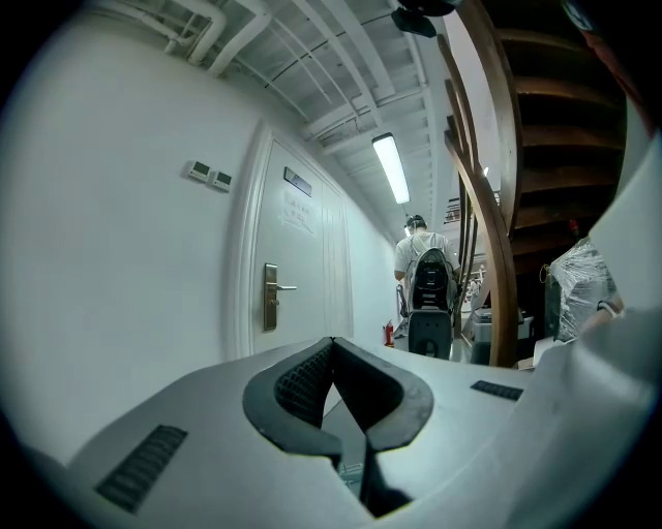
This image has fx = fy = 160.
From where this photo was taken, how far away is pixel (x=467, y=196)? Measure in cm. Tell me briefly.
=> Approximately 134 cm.
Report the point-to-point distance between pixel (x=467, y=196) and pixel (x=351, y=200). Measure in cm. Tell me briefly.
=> It's about 147 cm.
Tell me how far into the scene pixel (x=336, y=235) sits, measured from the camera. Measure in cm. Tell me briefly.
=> 161 cm from the camera.
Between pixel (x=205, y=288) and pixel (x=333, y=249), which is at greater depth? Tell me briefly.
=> pixel (x=333, y=249)
